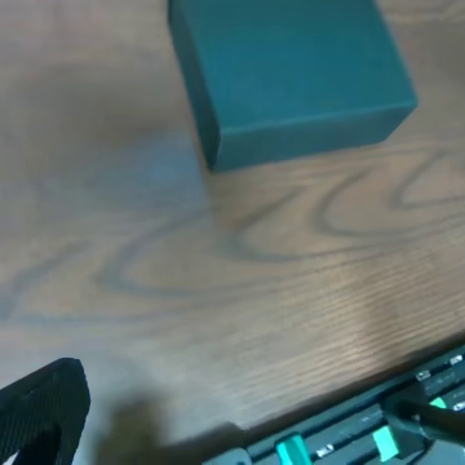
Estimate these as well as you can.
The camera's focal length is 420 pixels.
Input: From the tips of the fingers, how far forward along the approach axis is the blue Eclipse mint box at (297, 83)?
(1) 134 cm
(2) 32 cm
(3) 52 cm
(4) 83 cm
Output: (2) 32 cm
Input: how much sideways and how much vertical for the gripper to target the blue Eclipse mint box
(1) 2 cm to the right / 3 cm down
(2) 2 cm to the right / 3 cm up
Output: (2) 2 cm to the right / 3 cm up
